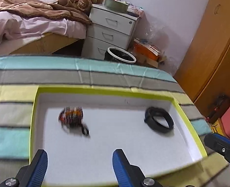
Q1. distance from camera to the spot at 111,106?
(A) 0.415 m (B) 0.270 m (C) 0.978 m (D) 0.637 m
A1. (B)

Q2. What is the distance between the spot at 45,16 and the spot at 107,160, measured point to point?
(A) 1.969 m (B) 0.252 m (C) 0.992 m (D) 0.500 m
A2. (C)

Q3. Which is more close to camera, the spot at 131,173 or the spot at 87,2?
(A) the spot at 131,173 (B) the spot at 87,2
A3. (A)

Q4. Which is closer to the camera if you compare the spot at 45,16 and the spot at 107,160?
(A) the spot at 107,160 (B) the spot at 45,16
A4. (A)

Q5. Please estimate how far the spot at 45,115 lies from the spot at 195,70.
(A) 1.227 m (B) 0.627 m
A5. (A)

Q6. Farther one, the spot at 195,70 or the spot at 45,115?
(A) the spot at 195,70 (B) the spot at 45,115
A6. (A)

